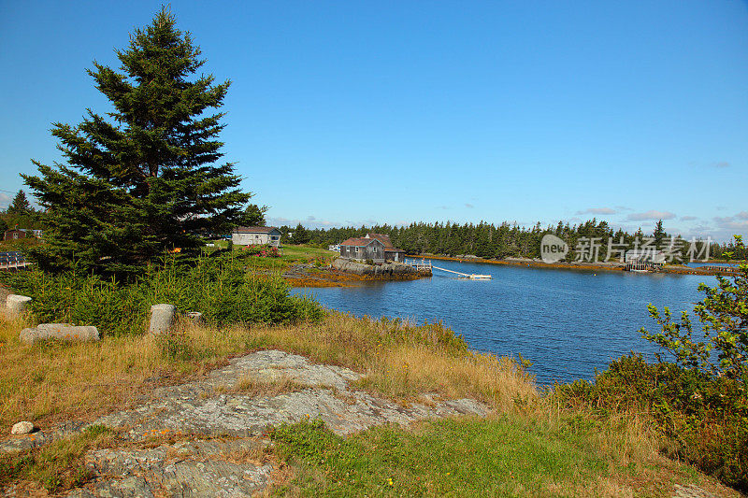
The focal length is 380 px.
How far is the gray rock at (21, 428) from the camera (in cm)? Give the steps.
Edges: (11, 429), (35, 427)
Actual size ~ 30.8 cm
Apparent size = sqrt((35 - 11)**2 + (429 - 427)**2) = 24 px
Depth = focal length * actual size / apparent size = 380 * 30.8 / 24 = 487.7 cm
